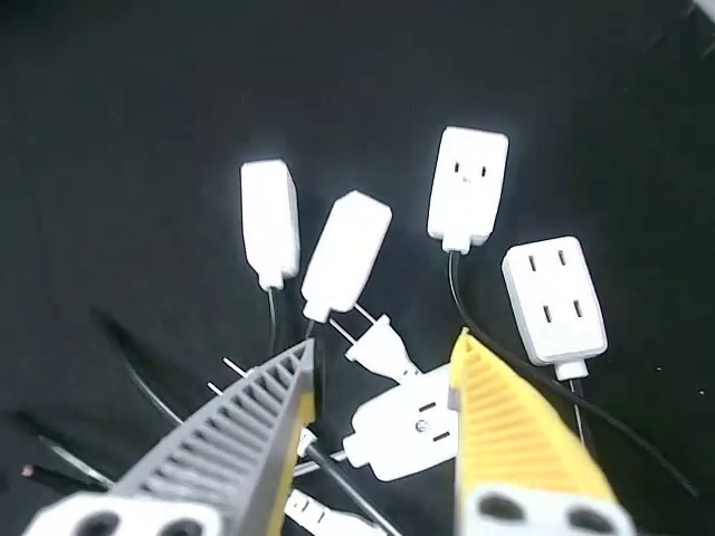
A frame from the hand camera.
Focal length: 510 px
### What is the depth value of the loose two-prong plug seen at (373, 338)?
209 millimetres

### Depth of the spot at pixel (44, 87) minus depth of the spot at pixel (294, 498)?
69 millimetres

### Range to the spot at pixel (539, 58)?
244 millimetres

### what is distance of the spot at pixel (547, 169) to the camera
229 millimetres

### how far is it the spot at pixel (294, 498) to the loose two-prong plug seen at (373, 338)
70 millimetres

